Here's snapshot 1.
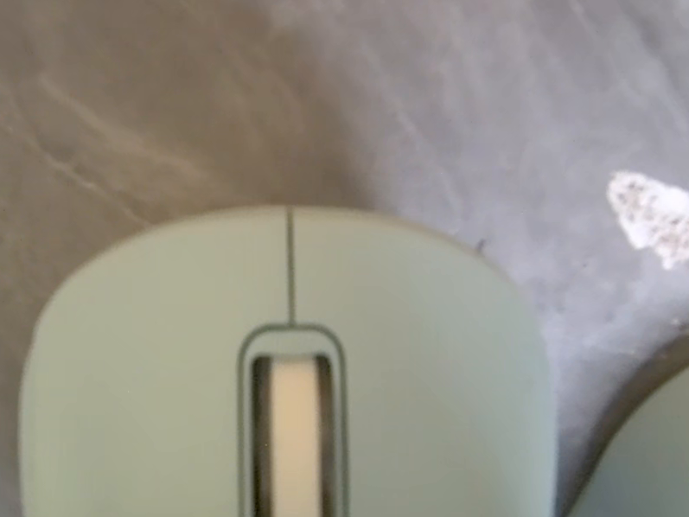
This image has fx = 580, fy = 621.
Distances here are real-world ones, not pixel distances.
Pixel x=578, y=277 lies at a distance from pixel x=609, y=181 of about 0.6 inches.
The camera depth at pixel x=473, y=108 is 3.6 inches.
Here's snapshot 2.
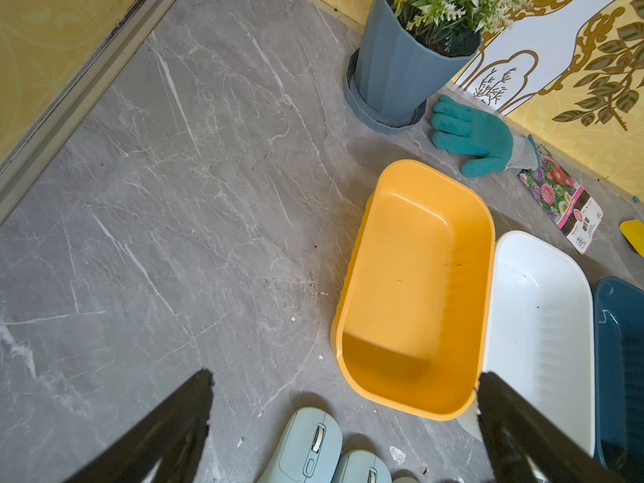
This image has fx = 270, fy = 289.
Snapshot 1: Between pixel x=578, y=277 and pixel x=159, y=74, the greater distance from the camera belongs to pixel x=578, y=277.
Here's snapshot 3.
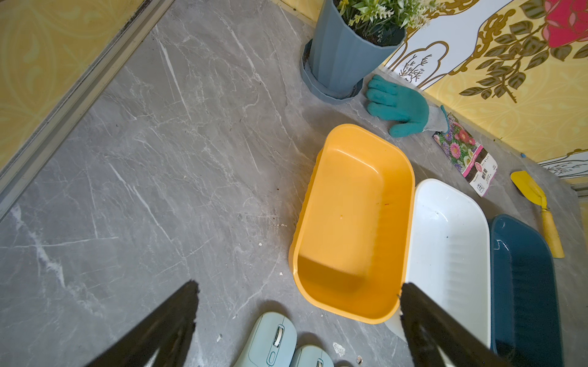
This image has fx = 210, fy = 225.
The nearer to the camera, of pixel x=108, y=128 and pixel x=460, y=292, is pixel x=108, y=128.
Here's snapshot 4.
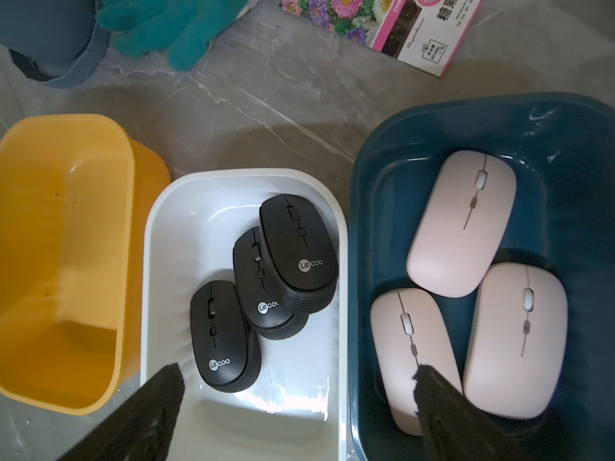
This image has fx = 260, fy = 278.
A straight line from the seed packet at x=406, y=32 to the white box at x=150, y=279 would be 12.0 inches long.
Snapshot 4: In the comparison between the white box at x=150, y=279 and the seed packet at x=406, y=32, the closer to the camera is the white box.
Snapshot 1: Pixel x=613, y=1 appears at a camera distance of 3.6 inches.
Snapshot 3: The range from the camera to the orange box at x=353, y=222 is 13.7 inches.
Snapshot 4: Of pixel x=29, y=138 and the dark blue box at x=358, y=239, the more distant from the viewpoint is pixel x=29, y=138.
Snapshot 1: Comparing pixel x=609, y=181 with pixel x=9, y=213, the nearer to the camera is pixel x=9, y=213.
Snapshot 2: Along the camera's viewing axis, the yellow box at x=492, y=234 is 12.3 inches out.
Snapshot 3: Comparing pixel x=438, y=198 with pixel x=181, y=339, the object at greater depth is pixel x=438, y=198.
